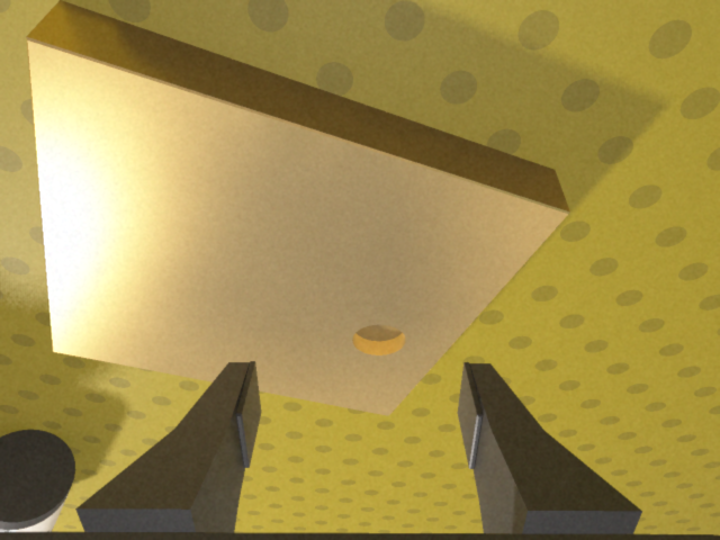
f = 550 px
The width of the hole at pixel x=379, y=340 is 2 cm.
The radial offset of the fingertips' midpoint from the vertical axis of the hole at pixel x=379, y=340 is 6 cm.
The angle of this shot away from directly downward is 48°.
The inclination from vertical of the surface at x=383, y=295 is 90°.
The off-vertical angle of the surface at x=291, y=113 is 0°.
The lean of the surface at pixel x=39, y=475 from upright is 0°.
